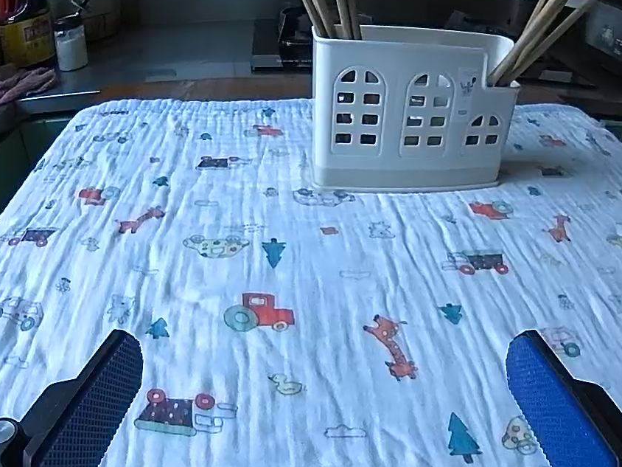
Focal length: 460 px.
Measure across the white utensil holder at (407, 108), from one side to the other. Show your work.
Physical size ≈ 15.7 cm
Opposite edges: (415, 191), (416, 28)
Size in the image = √((416 - 415)² + (191 - 28)²) = 163 px
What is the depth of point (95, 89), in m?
0.69
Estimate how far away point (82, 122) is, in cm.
53.6
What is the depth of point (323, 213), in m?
0.39
